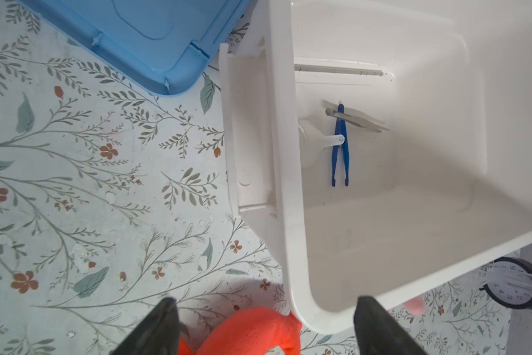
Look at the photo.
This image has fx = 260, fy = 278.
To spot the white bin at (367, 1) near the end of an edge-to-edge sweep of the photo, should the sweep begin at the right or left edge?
Left.
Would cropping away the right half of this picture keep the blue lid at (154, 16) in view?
Yes.
